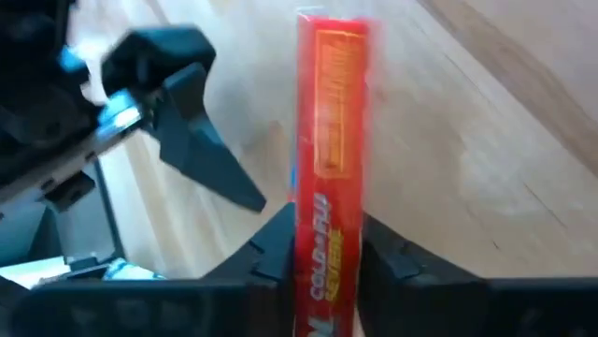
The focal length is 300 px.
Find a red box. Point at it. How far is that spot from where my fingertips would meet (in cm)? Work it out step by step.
Where the fingertips would meet: at (328, 221), depth ~ 10.9 cm
Red box: at (333, 178), depth ~ 7.3 cm
Forward = object depth - fingertip depth = 7.3 - 10.9 = -3.6 cm
Right of the fingertips ~ -0.2 cm
Down from the fingertips ~ -1.6 cm
Straight-line distance = sqrt(forward**2 + right**2 + down**2) = sqrt((-3.6)**2 + (-0.2)**2 + (-1.6)**2) = 3.9 cm
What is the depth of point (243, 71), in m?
0.19
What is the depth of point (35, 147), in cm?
12.6
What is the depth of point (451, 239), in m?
0.12
